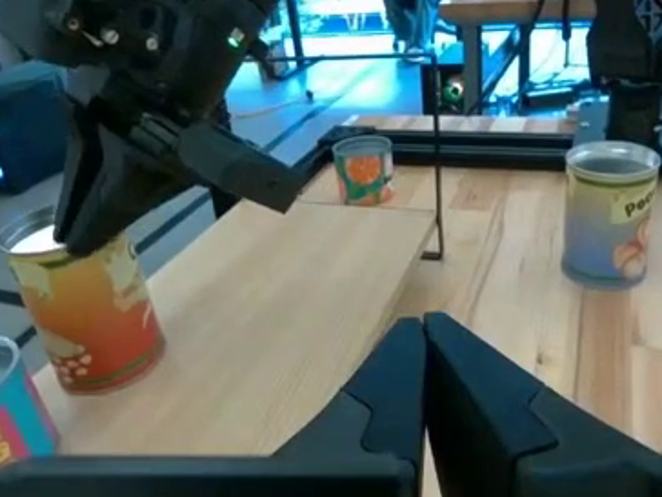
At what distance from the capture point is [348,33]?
13.714 ft

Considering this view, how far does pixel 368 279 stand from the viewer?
0.438 meters

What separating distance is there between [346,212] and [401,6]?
3447 millimetres

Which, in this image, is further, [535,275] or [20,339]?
[20,339]

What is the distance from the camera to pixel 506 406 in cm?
6.9

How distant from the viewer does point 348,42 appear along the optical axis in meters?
4.229

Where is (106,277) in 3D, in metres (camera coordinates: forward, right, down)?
(0.343, -0.127, 0.016)

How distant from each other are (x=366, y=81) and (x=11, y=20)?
3.703 metres

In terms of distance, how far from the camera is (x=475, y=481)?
0.235 ft

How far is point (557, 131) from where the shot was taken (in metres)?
0.726

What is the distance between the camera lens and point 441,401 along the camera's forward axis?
87 millimetres

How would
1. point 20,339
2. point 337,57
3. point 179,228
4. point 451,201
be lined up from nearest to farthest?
point 451,201 < point 20,339 < point 179,228 < point 337,57

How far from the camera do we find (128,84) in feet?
0.900

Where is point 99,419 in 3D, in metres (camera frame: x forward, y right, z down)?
(0.349, -0.133, 0.099)

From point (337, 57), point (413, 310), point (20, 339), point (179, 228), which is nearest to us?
point (413, 310)

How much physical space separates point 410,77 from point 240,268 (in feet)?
11.553

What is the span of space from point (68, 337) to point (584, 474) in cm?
35.3

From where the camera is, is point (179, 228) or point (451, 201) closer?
point (451, 201)

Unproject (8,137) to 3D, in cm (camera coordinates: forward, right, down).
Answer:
(305.6, -163.5, -56.5)

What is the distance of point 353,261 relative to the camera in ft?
1.522

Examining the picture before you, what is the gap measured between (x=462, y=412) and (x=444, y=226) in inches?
20.23

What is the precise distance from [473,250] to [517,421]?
483 millimetres
